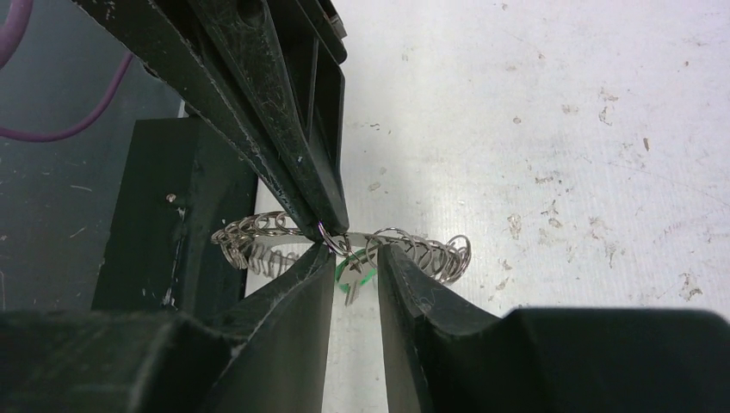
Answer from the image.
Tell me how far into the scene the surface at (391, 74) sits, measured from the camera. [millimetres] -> about 372 mm
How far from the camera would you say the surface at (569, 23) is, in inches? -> about 14.6 in
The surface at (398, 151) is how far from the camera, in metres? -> about 0.343 m
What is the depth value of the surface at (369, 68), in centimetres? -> about 37.8 cm
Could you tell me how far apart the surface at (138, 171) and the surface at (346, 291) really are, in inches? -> about 9.4 in
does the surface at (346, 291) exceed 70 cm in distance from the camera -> no
